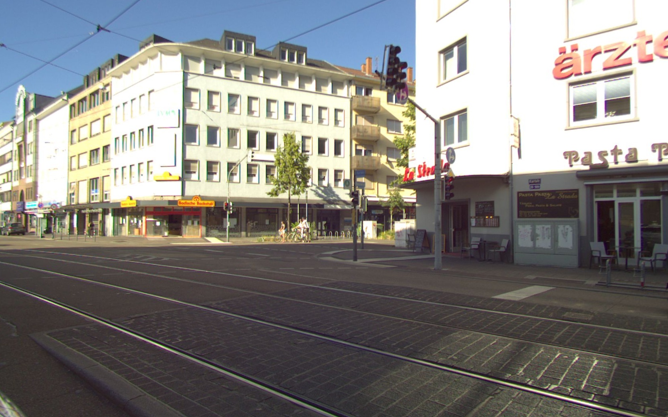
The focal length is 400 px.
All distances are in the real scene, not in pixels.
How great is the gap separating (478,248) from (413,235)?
5065 millimetres

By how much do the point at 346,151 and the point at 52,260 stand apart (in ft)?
98.4

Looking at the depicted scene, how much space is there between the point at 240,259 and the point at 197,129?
22636mm

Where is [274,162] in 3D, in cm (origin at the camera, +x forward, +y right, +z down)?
(3571, -533, -402)

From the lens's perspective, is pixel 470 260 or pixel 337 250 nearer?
pixel 470 260

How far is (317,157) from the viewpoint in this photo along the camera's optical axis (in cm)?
3970

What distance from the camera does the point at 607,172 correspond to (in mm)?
13400

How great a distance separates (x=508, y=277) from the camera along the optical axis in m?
11.7

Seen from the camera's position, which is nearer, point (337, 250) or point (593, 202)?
point (593, 202)

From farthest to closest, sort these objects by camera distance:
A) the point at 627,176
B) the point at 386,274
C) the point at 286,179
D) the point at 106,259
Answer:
the point at 286,179 → the point at 106,259 → the point at 627,176 → the point at 386,274

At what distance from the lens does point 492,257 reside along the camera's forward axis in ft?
52.6

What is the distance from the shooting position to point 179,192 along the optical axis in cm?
3370

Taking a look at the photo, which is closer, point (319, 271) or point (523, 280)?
point (523, 280)

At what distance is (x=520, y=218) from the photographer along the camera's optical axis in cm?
1474

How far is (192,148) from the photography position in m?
34.3

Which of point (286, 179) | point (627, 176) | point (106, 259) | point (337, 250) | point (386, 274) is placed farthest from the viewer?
point (286, 179)

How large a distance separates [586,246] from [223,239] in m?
27.8

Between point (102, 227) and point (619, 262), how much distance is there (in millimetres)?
44162

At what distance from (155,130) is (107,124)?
38.1 ft

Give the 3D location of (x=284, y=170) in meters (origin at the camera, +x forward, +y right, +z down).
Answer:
(34.87, -4.39, -3.19)

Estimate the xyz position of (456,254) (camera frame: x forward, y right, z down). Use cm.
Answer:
(1773, 540, 197)

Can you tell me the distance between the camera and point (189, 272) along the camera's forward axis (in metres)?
11.2

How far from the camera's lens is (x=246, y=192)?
3633 cm
